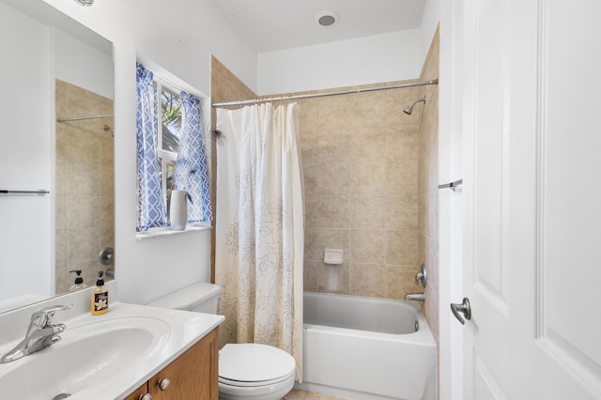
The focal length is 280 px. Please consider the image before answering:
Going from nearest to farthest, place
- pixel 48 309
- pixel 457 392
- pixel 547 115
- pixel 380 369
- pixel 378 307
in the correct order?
pixel 547 115
pixel 48 309
pixel 457 392
pixel 380 369
pixel 378 307

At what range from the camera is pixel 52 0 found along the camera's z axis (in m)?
1.00

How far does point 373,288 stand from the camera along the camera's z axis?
238 cm

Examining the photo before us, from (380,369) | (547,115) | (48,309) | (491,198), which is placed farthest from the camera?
(380,369)

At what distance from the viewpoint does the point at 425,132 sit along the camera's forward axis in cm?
193

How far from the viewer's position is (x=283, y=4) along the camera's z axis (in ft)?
6.47

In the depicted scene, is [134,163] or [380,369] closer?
[134,163]

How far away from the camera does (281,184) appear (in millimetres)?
1793

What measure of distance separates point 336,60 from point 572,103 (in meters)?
2.32

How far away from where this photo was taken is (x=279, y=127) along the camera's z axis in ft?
5.95

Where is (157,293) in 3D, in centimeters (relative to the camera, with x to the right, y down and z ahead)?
(-77, 50, 147)

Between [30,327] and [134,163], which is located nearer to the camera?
[30,327]

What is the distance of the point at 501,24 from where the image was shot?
671 millimetres

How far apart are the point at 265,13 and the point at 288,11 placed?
0.18 metres

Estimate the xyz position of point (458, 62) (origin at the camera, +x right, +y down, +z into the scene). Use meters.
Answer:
(0.66, -0.58, 1.16)

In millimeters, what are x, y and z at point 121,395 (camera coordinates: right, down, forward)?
(-424, 465, 654)

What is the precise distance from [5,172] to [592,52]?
1.44m

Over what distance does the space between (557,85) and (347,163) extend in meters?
1.98

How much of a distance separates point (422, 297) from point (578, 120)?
183 cm

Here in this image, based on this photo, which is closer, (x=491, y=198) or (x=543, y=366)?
(x=543, y=366)

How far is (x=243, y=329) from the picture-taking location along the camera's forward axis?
6.11ft

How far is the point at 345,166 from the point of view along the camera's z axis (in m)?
2.44

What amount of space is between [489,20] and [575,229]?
63 centimetres
